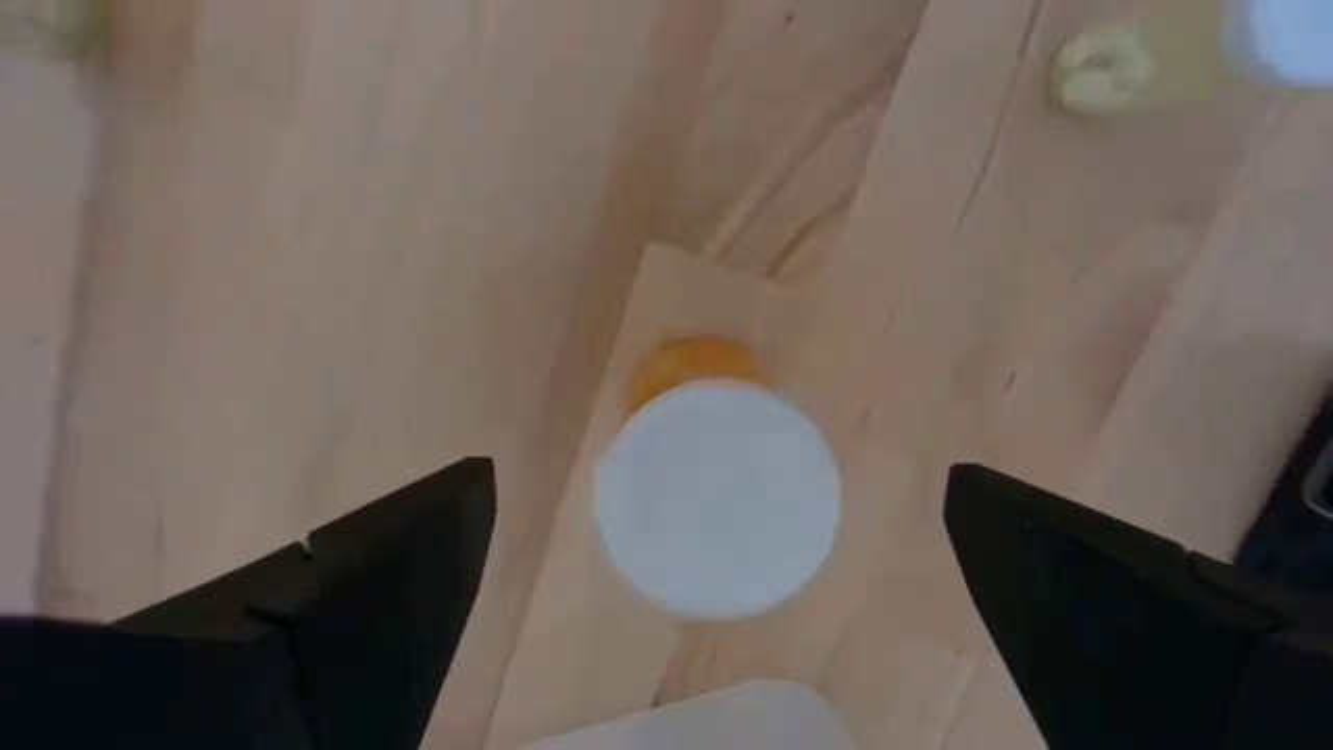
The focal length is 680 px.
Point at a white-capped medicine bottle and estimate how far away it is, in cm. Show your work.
Position in the image: (719, 496)
Endpoints: (614, 565), (798, 408)
Size in pixels = sqrt((798 - 614)**2 + (565 - 408)**2) = 242 px
True size ~ 4.5 cm
Distance from the camera = focal length * true size / size in pixels = 680 * 4.5 / 242 = 12.6 cm
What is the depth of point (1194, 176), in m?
0.18
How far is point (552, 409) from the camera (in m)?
0.19
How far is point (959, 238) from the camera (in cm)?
18.0
